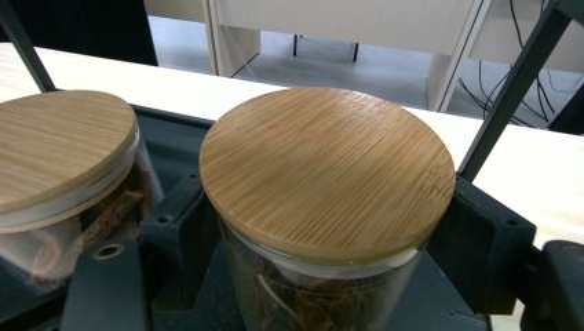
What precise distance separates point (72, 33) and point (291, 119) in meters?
1.268

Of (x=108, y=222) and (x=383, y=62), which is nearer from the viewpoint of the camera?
(x=108, y=222)

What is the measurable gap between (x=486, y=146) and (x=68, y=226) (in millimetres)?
224

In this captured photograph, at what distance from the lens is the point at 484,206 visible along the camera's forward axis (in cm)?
7.0

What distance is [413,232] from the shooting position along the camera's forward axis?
0.054 m

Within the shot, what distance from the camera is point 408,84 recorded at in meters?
1.851

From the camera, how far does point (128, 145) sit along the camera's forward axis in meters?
0.106

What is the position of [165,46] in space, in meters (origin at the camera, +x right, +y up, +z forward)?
(-0.910, 0.879, 2.163)

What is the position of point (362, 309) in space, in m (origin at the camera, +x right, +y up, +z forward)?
(0.016, -0.032, 0.067)

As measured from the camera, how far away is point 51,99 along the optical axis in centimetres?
12.1

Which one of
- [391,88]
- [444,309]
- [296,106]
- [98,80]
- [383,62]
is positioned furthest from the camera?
[383,62]

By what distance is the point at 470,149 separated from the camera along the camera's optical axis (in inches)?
8.02

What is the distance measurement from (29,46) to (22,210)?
27.3 cm

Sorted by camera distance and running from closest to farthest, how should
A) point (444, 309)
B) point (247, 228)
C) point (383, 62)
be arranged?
point (247, 228) < point (444, 309) < point (383, 62)

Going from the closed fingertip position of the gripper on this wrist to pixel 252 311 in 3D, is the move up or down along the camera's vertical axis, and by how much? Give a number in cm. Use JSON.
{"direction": "down", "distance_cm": 3.2}

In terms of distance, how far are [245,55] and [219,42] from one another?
34.9 cm

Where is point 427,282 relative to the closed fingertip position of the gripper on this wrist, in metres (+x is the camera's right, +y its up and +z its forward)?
(0.065, -0.054, 0.048)

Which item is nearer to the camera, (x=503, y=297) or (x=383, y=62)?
(x=503, y=297)

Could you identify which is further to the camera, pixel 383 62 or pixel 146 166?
pixel 383 62

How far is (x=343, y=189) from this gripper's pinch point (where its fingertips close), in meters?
0.053

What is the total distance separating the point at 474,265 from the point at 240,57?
195.5 cm

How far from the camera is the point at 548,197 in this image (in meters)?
0.230

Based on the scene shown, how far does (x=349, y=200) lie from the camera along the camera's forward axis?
58 mm

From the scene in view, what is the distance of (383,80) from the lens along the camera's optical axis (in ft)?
6.173

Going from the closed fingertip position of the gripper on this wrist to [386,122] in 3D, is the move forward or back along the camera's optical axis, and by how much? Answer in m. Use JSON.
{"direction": "back", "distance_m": 0.033}

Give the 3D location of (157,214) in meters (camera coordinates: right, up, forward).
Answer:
(-0.030, -0.011, 0.067)

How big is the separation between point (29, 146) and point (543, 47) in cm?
22.7
